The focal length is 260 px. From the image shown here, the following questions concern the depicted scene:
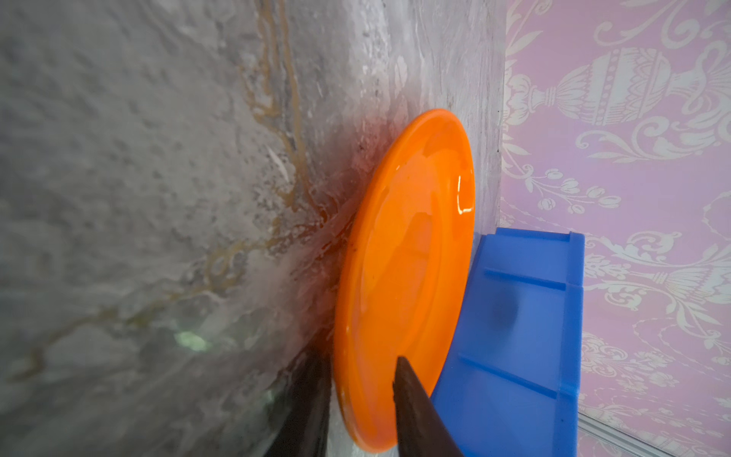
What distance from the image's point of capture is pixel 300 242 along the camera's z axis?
79 millimetres

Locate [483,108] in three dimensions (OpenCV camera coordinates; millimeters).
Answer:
(116, -104, 246)

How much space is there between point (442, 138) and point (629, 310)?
0.592 meters

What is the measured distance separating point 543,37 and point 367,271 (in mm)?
368

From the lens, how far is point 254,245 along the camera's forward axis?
0.067 meters

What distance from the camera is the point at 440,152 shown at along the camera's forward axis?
0.443 ft

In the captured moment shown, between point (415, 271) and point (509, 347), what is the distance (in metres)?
0.144

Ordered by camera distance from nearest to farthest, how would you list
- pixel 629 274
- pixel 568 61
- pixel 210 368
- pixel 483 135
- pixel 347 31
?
pixel 210 368 → pixel 347 31 → pixel 483 135 → pixel 568 61 → pixel 629 274

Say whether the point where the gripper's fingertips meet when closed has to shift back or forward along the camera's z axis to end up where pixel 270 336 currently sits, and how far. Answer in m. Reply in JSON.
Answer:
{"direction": "back", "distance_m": 0.019}

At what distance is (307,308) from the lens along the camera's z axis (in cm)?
8.5

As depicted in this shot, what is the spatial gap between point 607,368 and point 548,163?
52.5 cm

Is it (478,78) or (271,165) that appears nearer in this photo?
(271,165)

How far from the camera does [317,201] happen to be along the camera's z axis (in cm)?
8.3

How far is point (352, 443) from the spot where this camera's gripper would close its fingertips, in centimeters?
5.7

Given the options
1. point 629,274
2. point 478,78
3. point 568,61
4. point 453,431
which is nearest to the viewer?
point 453,431

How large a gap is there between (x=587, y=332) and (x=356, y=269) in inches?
28.06

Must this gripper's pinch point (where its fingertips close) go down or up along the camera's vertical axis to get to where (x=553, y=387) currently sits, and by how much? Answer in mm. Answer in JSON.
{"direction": "down", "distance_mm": 63}

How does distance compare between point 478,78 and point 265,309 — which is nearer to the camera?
point 265,309

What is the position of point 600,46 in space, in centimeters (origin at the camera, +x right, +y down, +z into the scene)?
(26.7, -18.6, 28.6)

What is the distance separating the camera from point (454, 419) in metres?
0.205

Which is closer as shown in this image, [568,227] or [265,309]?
[265,309]

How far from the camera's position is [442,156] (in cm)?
13.8

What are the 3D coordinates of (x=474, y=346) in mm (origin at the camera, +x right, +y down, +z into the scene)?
(103, 105, 236)

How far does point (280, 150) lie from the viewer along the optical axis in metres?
0.069

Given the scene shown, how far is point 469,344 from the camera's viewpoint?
0.785 ft

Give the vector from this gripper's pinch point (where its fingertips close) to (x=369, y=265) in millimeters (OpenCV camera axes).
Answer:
(4, -35, 15)

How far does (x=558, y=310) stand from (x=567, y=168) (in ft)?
0.815
